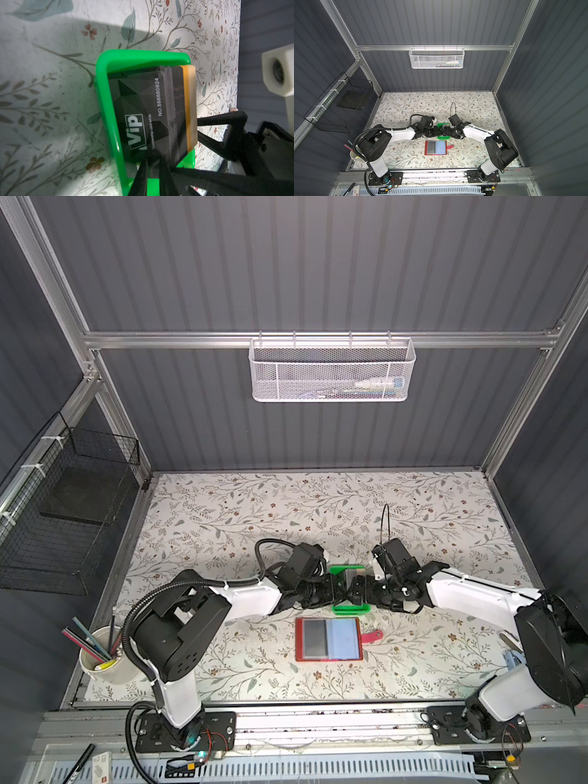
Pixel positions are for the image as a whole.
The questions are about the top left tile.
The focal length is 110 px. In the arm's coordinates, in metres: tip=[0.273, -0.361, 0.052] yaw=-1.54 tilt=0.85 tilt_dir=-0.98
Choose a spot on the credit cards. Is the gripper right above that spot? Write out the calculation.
Credit cards: pixel (149, 108)
Spot straight below the gripper: (151, 166)
Error right in the image ~ -0.006 m
Error up in the image ~ 0.046 m
Image right, in the arm's axes = (cos(yaw), sin(yaw)) = (cos(-1.54), sin(-1.54)) = (0.031, -1.000)
Image up, in the arm's axes = (-sin(yaw), cos(yaw)) = (1.000, 0.031)
Move = error right * image right + error up * image up = -0.006 * (0.031, -1.000) + 0.046 * (1.000, 0.031) = (0.046, 0.007) m
New position = tip + move = (0.273, -0.361) + (0.046, 0.007) = (0.319, -0.354) m
Length of the move = sqrt(0.046**2 + 0.007**2) = 0.047 m
Lined up (within 0.02 m)? 0.047 >= 0.02, so no
